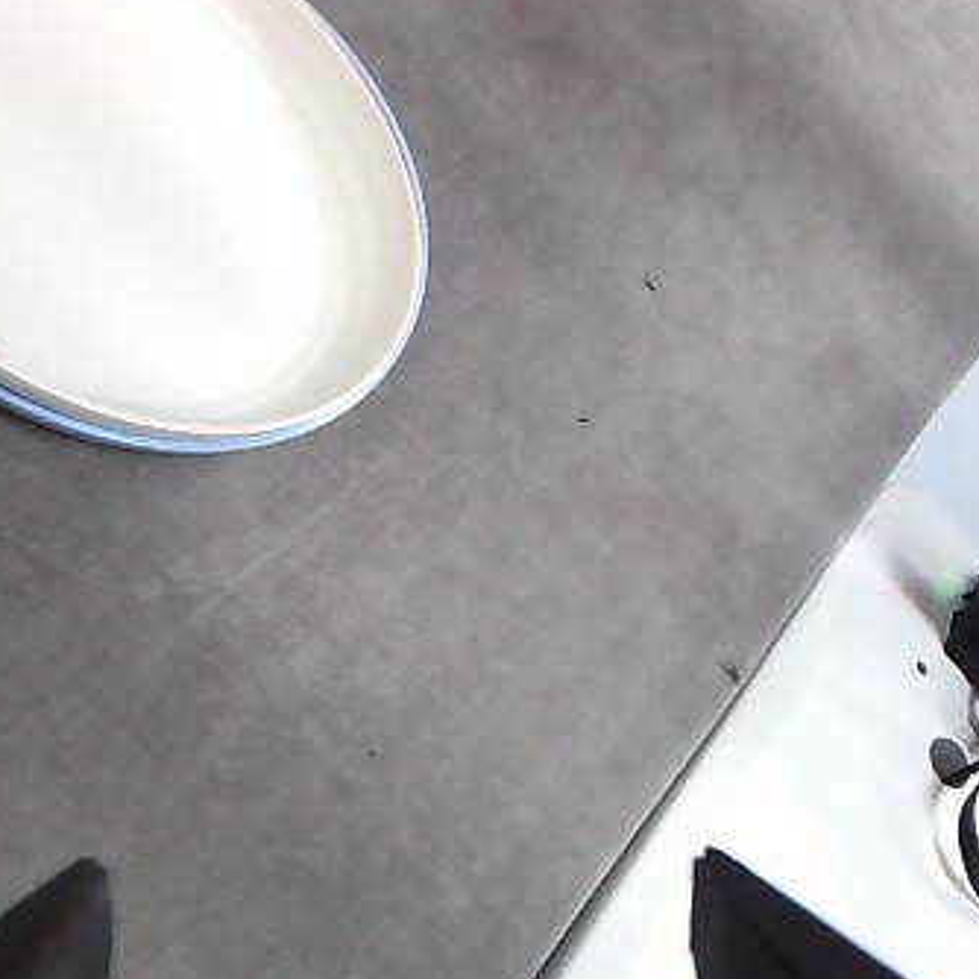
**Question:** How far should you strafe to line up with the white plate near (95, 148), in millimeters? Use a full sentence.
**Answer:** The TCP must translate sideways to align with the white plate near (95, 148), by 99 mm to the left.

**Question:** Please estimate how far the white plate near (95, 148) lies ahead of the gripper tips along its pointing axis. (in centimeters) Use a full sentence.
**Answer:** Looking down the gripper's axis, the fingertips are behind the white plate near (95, 148) by 33.4 cm.

